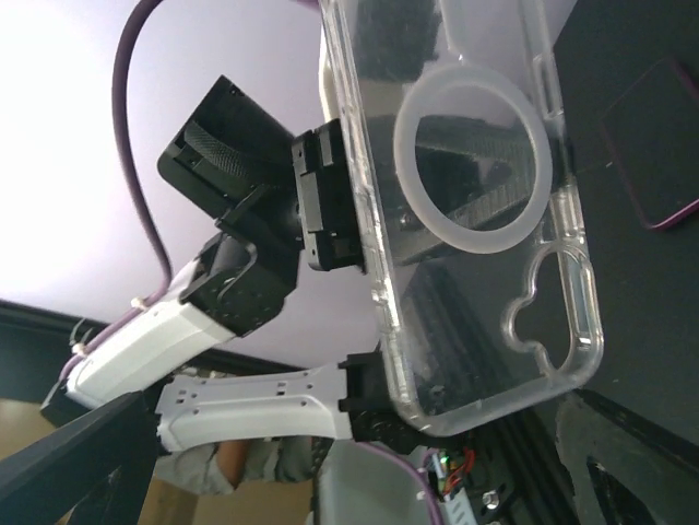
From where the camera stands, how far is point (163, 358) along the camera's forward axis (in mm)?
358

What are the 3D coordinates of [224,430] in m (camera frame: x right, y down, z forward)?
(-0.122, 0.168, 0.431)

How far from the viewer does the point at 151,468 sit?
0.09 meters

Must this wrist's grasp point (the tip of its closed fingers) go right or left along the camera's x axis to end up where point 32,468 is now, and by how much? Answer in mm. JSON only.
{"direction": "left", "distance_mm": 48}

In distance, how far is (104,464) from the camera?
76 millimetres

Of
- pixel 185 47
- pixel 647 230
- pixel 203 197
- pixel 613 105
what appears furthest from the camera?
pixel 185 47

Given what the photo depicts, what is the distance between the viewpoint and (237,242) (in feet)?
0.98

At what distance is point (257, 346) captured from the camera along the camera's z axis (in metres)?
0.80

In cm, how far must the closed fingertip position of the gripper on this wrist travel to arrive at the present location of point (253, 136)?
19.4

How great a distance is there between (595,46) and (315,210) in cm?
43.4

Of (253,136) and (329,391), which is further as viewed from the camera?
(329,391)

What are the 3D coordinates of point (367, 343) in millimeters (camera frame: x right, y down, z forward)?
(43, 153, 822)

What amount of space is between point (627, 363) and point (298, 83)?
502 millimetres

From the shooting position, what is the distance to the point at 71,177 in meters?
0.60

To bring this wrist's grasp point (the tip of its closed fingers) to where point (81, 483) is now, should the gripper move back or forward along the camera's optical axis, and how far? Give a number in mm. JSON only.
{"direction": "back", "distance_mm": 26}

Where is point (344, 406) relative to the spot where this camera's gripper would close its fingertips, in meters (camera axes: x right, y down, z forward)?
(-0.003, 0.103, 0.313)

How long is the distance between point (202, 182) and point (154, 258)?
0.47m

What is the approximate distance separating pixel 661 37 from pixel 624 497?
442mm

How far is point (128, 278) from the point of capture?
0.69 m

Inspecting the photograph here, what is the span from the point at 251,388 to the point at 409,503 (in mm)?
284

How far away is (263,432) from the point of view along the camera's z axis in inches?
17.07

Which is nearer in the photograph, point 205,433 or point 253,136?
point 253,136

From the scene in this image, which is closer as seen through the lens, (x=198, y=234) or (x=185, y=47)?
(x=185, y=47)

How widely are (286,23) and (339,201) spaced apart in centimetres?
45.6

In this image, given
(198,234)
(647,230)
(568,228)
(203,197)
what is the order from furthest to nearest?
1. (198,234)
2. (647,230)
3. (203,197)
4. (568,228)

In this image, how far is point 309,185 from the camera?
0.20 metres

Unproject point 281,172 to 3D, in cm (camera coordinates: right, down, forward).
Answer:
(-3.9, -5.5, 25.9)
